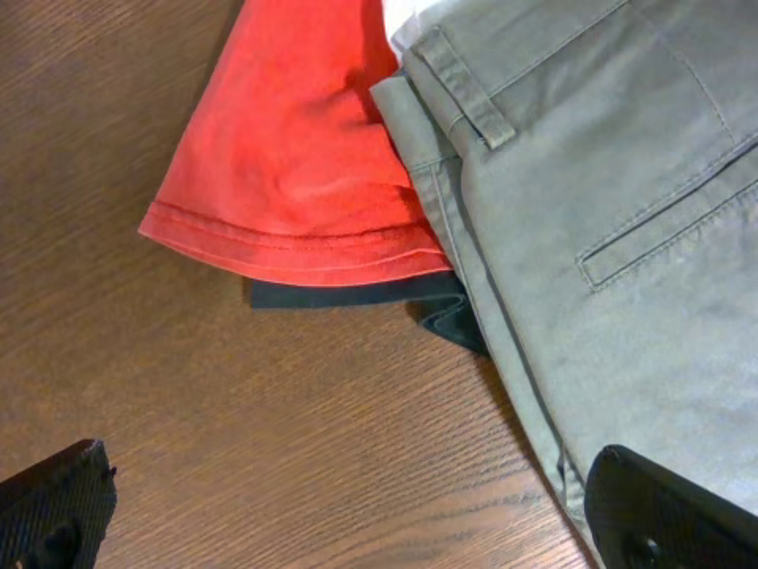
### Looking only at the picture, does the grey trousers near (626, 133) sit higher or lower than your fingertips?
The grey trousers near (626, 133) is higher in the picture.

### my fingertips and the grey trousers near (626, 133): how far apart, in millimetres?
Around 162 millimetres, I'd say.

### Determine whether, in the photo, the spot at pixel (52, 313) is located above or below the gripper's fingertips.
In the photo, the spot at pixel (52, 313) is above the gripper's fingertips.

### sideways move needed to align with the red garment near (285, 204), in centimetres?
Something like 2.8 centimetres left.

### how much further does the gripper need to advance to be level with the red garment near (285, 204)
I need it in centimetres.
I'd say 14.0 centimetres.

